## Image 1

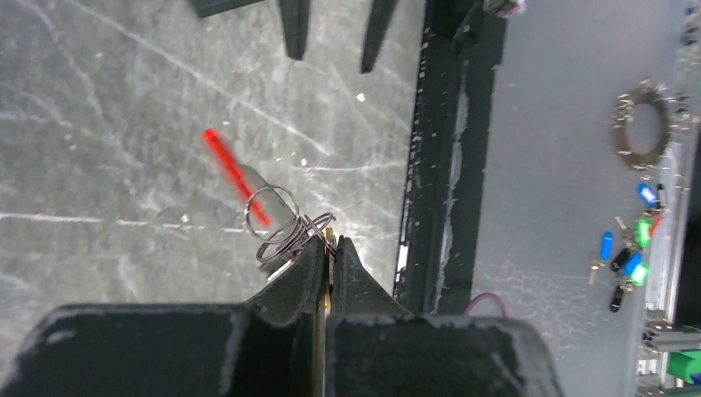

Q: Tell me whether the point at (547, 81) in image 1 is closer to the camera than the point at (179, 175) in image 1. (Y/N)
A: N
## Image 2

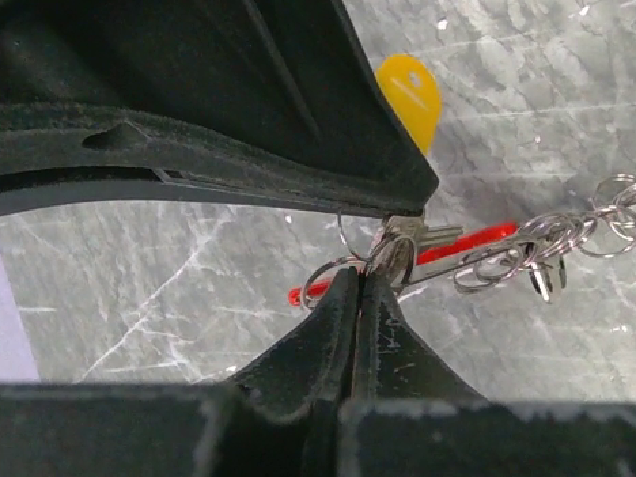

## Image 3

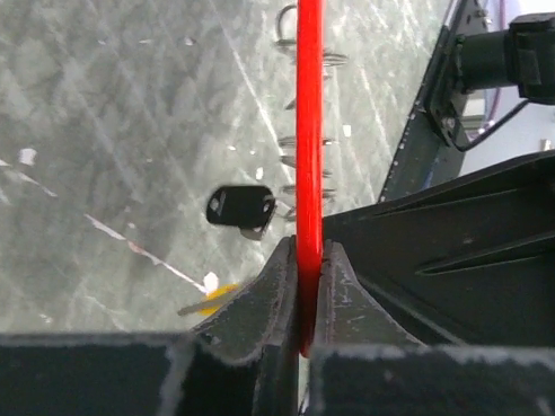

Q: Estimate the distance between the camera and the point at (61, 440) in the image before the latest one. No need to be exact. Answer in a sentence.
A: Looking through the camera, the point at (61, 440) in the image before the latest one is about 0.03 m away.
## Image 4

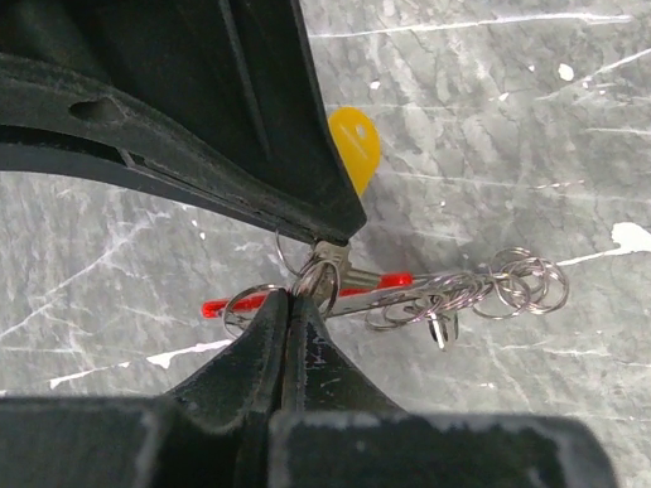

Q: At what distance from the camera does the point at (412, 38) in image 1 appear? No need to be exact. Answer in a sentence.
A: Along the camera's viewing axis, the point at (412, 38) in image 1 is 0.45 m out.
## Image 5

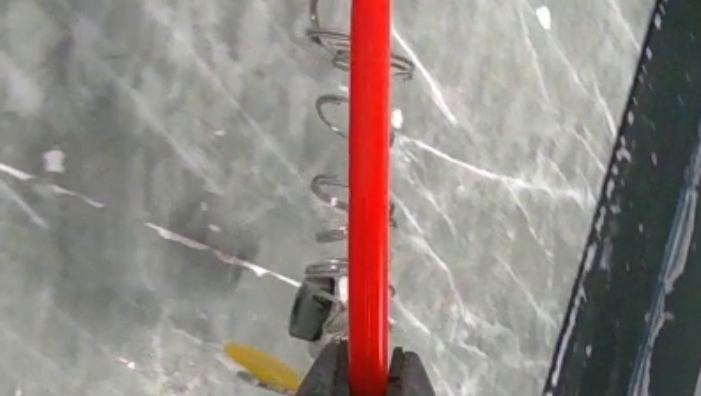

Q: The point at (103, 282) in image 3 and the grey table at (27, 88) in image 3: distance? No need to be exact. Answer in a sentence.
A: Taking depth into account, the point at (103, 282) in image 3 and the grey table at (27, 88) in image 3 are 0.10 m apart.
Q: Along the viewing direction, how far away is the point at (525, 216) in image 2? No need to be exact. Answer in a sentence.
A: The point at (525, 216) in image 2 has a depth from the camera of 0.27 m.
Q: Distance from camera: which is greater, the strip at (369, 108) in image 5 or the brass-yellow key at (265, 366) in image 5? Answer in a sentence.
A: Of the strip at (369, 108) in image 5 and the brass-yellow key at (265, 366) in image 5, the one with the larger depth is the brass-yellow key.
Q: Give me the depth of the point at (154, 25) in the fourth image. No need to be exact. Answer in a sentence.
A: From the lens, the point at (154, 25) in the fourth image is about 0.12 m away.
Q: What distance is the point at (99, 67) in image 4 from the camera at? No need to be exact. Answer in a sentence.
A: The image puts the point at (99, 67) in image 4 at a depth of 0.10 m.
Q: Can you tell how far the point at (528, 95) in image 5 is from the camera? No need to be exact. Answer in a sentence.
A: The image puts the point at (528, 95) in image 5 at a depth of 0.38 m.
